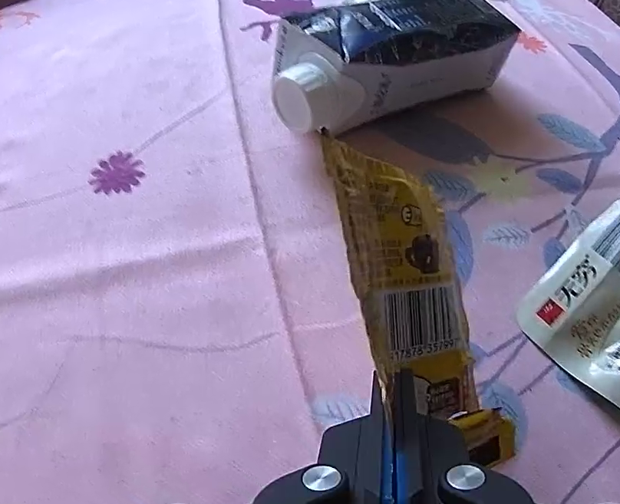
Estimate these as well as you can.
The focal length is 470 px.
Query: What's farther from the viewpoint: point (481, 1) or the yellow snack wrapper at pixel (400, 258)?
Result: Point (481, 1)
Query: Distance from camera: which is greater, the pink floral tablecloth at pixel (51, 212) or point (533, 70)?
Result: Point (533, 70)
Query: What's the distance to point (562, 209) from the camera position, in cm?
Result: 20.3 centimetres
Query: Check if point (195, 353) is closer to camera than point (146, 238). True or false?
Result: True
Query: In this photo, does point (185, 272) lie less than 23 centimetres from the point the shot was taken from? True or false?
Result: True
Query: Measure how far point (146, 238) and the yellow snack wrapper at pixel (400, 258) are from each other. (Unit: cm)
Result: 10.4 centimetres
